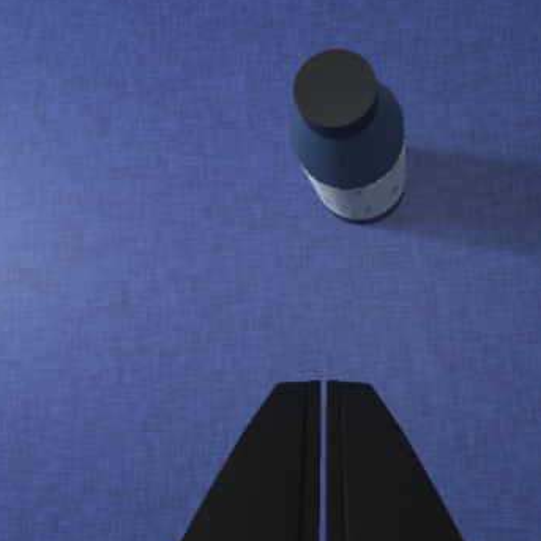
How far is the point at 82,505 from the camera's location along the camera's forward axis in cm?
33.3

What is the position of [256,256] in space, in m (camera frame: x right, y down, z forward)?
(-0.008, -0.008, 0.329)

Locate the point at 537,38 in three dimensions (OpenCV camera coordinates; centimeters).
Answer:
(15.0, -13.0, 30.8)

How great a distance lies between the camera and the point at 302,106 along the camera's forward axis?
20.4cm

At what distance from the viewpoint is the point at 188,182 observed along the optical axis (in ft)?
1.132

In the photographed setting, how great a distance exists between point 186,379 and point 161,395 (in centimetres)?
1.6

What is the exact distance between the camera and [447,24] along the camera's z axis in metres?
0.321

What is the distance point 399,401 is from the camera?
30.1 cm

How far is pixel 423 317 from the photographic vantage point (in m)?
0.304

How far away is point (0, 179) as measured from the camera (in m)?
0.374

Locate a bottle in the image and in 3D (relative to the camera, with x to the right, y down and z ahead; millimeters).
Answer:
(349, 136), at (29, -49, 210)

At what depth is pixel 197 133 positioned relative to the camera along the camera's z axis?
0.348 m
